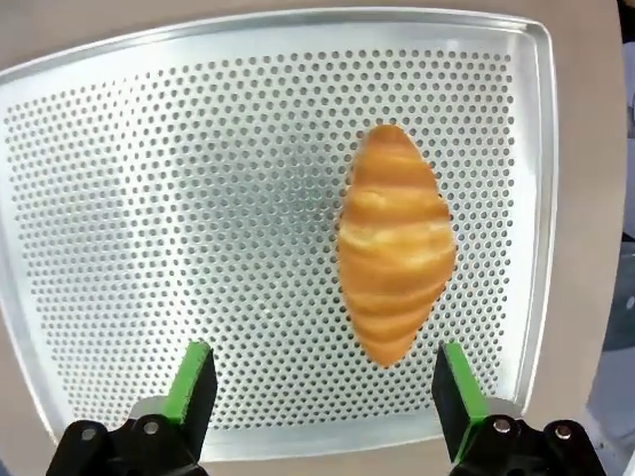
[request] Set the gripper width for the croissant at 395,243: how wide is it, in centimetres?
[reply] Roughly 6.8 centimeters.
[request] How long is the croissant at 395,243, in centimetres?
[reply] Roughly 14.2 centimeters.
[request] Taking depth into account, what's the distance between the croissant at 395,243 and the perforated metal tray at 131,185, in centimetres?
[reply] Roughly 16.5 centimeters.
